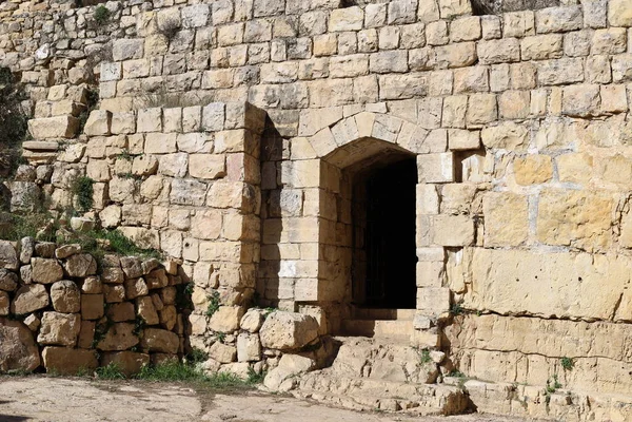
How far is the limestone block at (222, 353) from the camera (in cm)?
868.8
